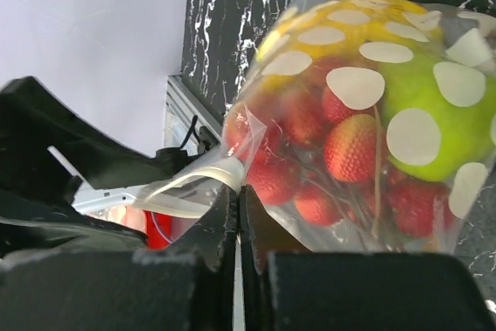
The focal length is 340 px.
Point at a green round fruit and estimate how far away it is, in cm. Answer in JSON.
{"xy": [448, 114], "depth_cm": 19.5}
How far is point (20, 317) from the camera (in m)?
0.030
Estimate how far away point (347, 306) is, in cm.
3.1
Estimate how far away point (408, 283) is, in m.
0.032
